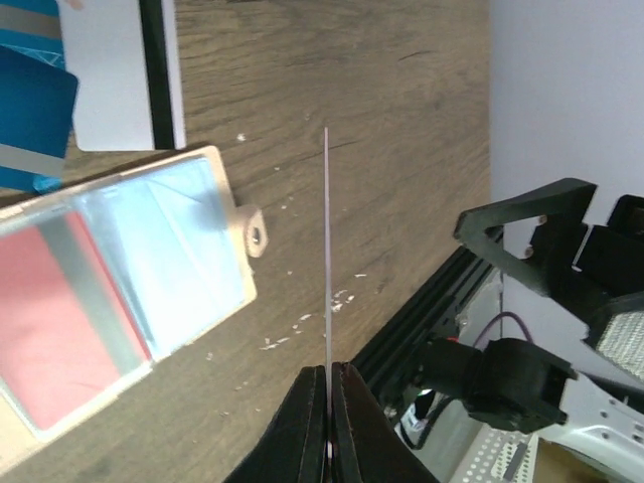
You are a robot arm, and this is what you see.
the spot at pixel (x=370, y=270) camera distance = 0.38 meters
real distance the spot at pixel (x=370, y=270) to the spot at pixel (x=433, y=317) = 0.16 meters
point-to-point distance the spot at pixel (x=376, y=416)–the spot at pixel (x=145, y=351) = 0.18 meters
